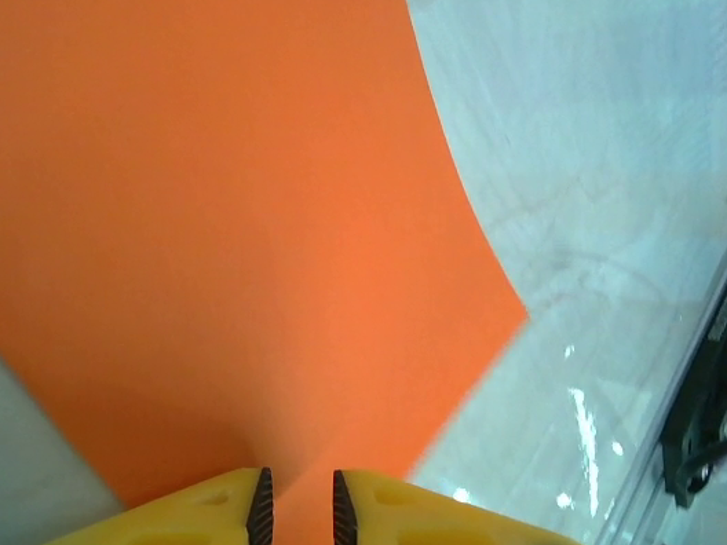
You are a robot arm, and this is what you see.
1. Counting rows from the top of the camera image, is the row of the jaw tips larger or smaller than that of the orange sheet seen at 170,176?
Larger.
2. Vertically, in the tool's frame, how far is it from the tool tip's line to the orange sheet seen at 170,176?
53 mm up.
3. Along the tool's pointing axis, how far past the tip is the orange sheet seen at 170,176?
Approximately 8 mm.
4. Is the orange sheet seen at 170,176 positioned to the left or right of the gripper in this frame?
Left.
